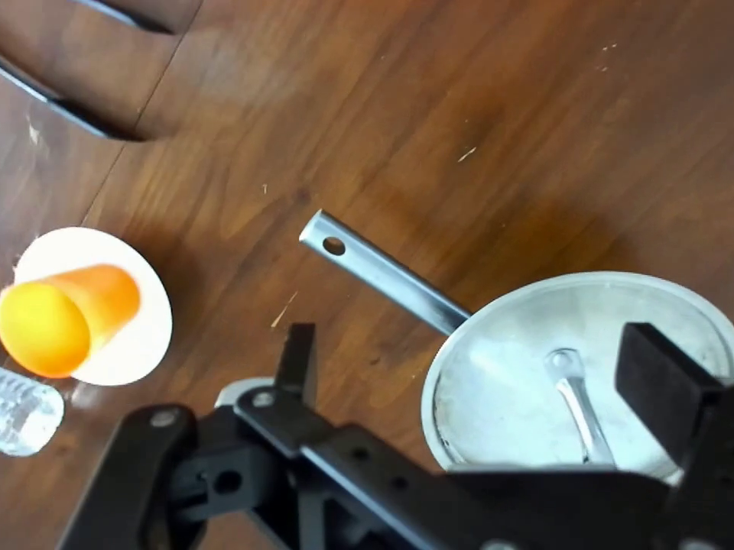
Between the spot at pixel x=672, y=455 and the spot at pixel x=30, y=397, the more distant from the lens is the spot at pixel x=30, y=397.
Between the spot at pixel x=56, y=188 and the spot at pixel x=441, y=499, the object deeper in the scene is the spot at pixel x=56, y=188.
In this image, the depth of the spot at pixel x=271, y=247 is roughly 0.45 meters.
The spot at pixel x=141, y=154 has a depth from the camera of 0.45 meters.
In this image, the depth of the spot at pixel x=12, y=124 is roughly 0.46 meters.
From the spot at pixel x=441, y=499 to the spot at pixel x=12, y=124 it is 0.50 meters.
